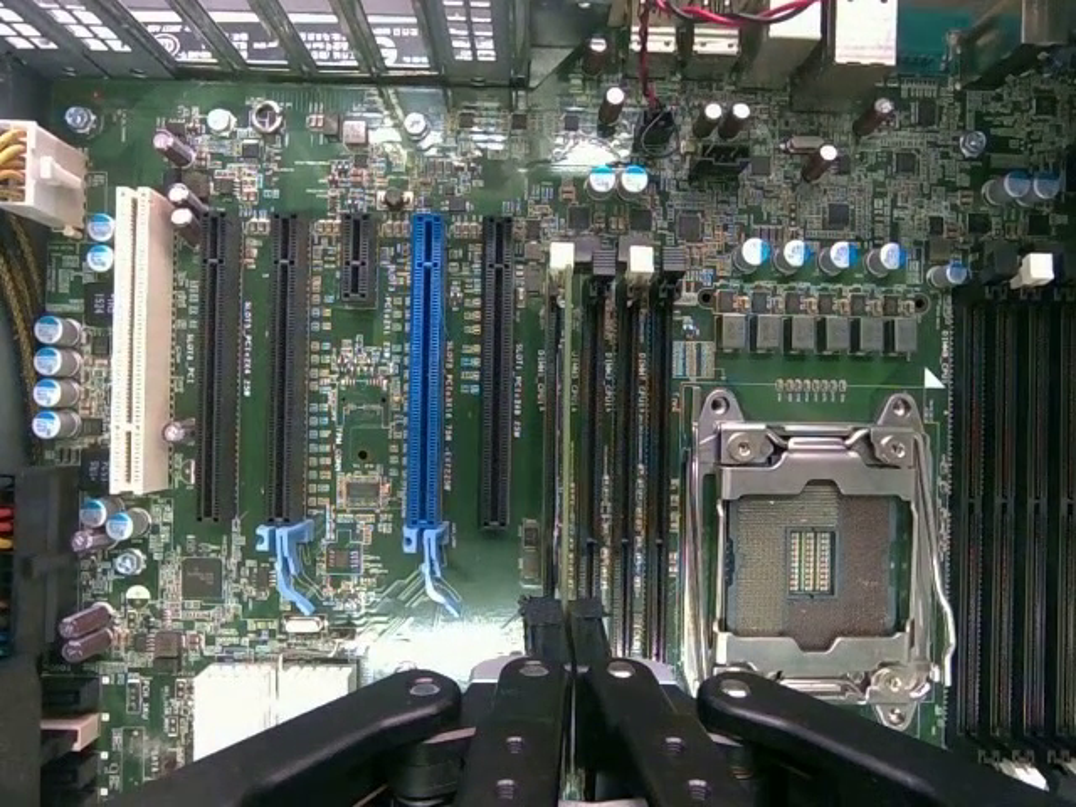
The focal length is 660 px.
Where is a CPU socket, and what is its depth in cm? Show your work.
Location: (812, 553)
Edges: (683, 554), (940, 561)
Size in the image = sqrt((940 - 683)^2 + (561 - 554)^2) = 257 px
Physical size ≈ 7.7 cm
Depth = focal length * physical size / size in the image = 660 * 7.7 / 257 = 19.8 cm
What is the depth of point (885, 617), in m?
0.198
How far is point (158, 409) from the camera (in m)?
0.189
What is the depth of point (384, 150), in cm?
19.8
